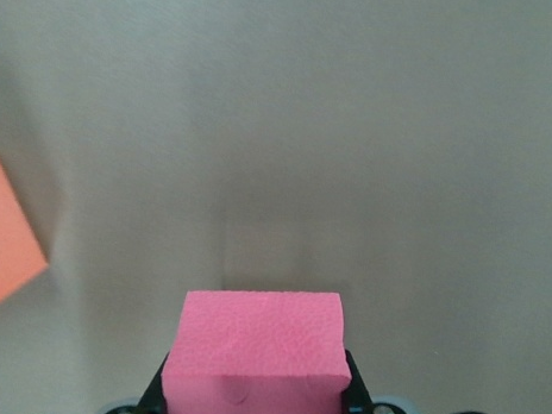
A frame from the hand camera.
- From the camera's point of view, is point (211, 344) or point (127, 56) farther away?
= point (127, 56)
- For this image, is the camera closer to point (401, 211) or not, when compared with point (284, 375)?
= No.
- If I'm looking through this camera, how far away is point (497, 350)? Measure in centimetres.
= 22.7
- what depth is point (229, 6) at
Measure in centimetres.
= 18.9
- How far would I have to move to get from point (211, 344) to point (229, 6) in a straight line? Measure in centimetres.
= 13.4
- Tell me the distance from the viewpoint to point (294, 0). Measure in centimetres.
= 18.9
- Point (401, 211) to point (497, 350), how far? Measure in centimetres.
= 9.0
